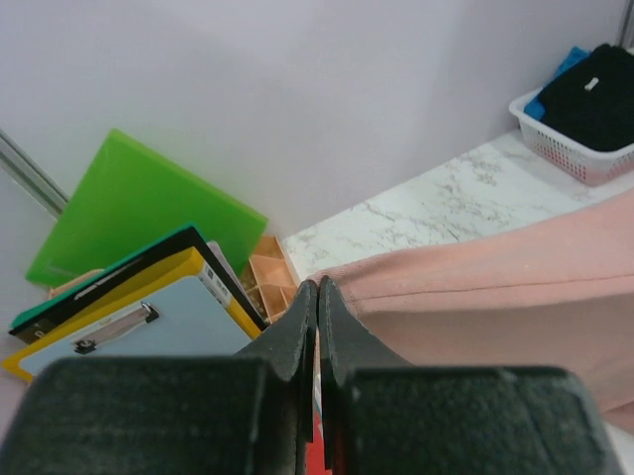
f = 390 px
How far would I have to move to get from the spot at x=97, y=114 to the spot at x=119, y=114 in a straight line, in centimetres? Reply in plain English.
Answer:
The spot at x=97, y=114 and the spot at x=119, y=114 are 3.1 centimetres apart.
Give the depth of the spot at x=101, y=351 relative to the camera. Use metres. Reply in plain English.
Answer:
From where the picture was taken, the spot at x=101, y=351 is about 0.449 metres away.
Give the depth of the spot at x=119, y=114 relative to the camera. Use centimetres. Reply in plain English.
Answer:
The spot at x=119, y=114 has a depth from the camera of 61.9 centimetres.
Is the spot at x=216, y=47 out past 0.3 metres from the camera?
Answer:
yes
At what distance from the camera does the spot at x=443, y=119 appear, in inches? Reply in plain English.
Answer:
The distance between the lens and the spot at x=443, y=119 is 33.2 inches.
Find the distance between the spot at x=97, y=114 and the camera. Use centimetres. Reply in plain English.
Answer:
The distance from the camera to the spot at x=97, y=114 is 60.8 centimetres.
